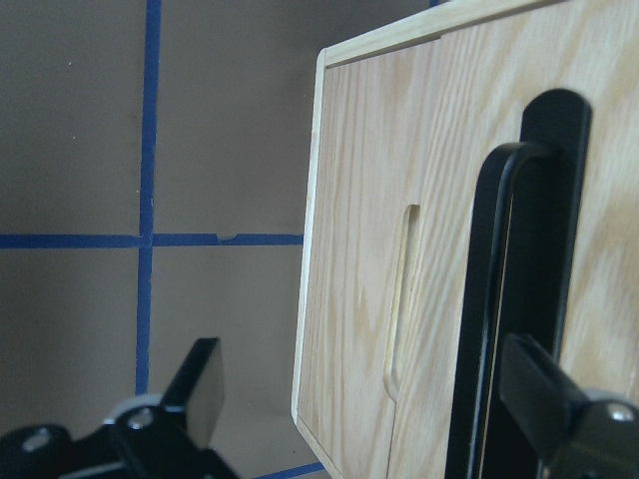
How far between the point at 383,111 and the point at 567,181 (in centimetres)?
14.1

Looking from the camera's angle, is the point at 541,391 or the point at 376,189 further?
the point at 376,189

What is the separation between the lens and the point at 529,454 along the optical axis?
0.612ft

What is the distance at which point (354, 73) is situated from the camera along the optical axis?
0.331 m

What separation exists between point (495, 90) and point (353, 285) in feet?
0.545

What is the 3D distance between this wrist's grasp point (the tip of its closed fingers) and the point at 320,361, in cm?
22.9

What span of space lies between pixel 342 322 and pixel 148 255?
6.21 inches

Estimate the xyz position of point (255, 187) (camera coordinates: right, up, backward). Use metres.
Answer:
(-0.060, 0.042, -0.385)

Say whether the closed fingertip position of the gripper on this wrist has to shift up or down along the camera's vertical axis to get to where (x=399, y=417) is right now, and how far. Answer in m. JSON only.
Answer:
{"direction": "down", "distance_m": 0.067}

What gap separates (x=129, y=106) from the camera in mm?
332

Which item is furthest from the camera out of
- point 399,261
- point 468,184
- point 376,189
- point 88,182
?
point 88,182

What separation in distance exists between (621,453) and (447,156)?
0.570 feet

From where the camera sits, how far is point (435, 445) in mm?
246

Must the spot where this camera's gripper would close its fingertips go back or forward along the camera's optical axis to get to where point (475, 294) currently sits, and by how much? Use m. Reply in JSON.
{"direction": "forward", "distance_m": 0.029}

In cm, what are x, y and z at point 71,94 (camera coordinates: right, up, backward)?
(-17.4, 9.7, -31.5)

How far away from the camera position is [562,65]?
18.6 centimetres

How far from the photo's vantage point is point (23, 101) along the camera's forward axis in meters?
0.305

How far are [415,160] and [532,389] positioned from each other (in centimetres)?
16.8

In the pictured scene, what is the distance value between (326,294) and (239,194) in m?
0.108

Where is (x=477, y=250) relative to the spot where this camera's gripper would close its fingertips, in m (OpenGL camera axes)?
(0.048, 0.033, -0.028)

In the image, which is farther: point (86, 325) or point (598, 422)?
point (86, 325)

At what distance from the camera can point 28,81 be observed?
30.4 centimetres

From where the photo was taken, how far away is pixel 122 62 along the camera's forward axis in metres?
0.325

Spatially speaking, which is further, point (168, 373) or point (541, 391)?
point (168, 373)

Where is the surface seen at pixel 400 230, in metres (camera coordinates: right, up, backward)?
(0.044, 0.005, -0.280)

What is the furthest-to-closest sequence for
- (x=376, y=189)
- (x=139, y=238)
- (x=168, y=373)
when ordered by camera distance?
(x=168, y=373)
(x=139, y=238)
(x=376, y=189)

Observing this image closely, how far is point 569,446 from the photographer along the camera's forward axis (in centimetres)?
8.7
